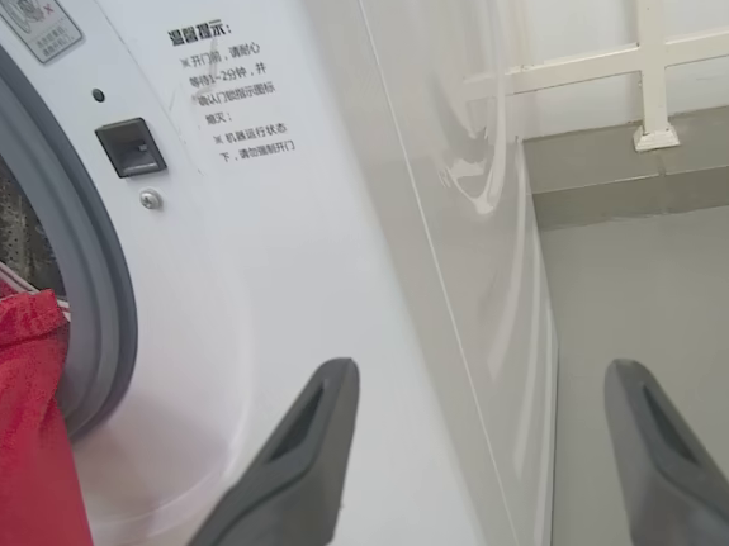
Which is at a greater distance from the camera, the spot at (294,183) or the spot at (58,403)?
the spot at (58,403)

What's the depth to the spot at (194,383)? Roughly is fine.
roughly 327 mm

What's the depth to the spot at (723,337)? Roughly is fine.
roughly 671 mm

What depth does the camera see the spot at (586,137) at? Roughly is fine.
roughly 1032 mm

Measure how far the spot at (586,137) and the spot at (723,337) are from each other. Roughly is fine.
roughly 479 mm

The spot at (188,324) from the spot at (294,183), distance? Roughly is fine.
roughly 114 mm

How far off is the spot at (194,383) from the spot at (176,413)? Roughly is fine.
roughly 29 mm

